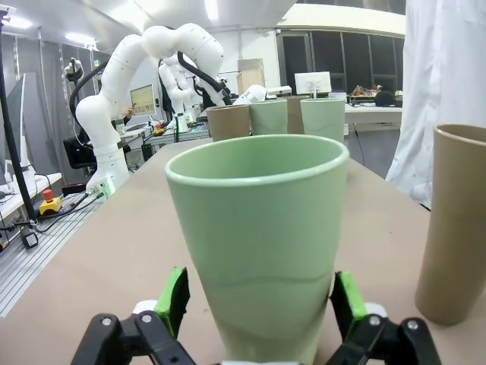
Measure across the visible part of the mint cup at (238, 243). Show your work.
Real span ≈ 7.2 cm
Endpoints: (185, 239), (335, 253)
Span in the image = sqrt((335 - 185)^2 + (253 - 239)^2) = 151 px
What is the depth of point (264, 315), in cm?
12.4
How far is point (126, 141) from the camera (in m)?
2.40
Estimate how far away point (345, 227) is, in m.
0.36
